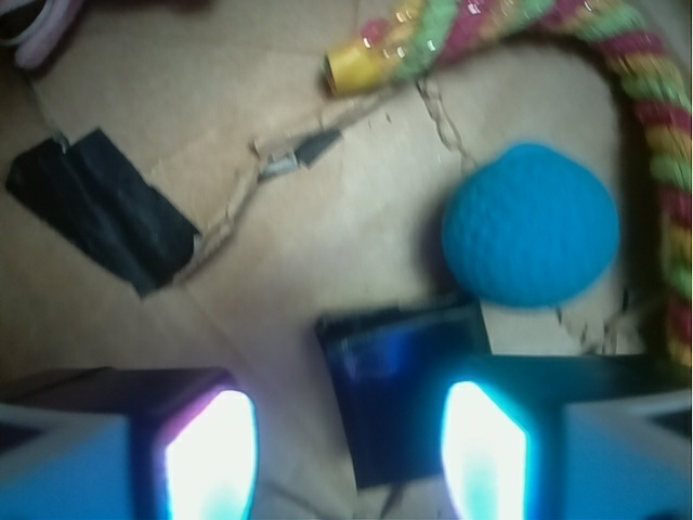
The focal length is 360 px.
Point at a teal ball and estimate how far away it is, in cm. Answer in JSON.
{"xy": [530, 225], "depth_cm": 7.5}
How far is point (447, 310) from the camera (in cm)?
8.8
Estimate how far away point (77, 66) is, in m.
0.10
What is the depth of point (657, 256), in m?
0.11
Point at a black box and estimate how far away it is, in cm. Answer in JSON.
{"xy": [401, 378], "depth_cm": 8.8}
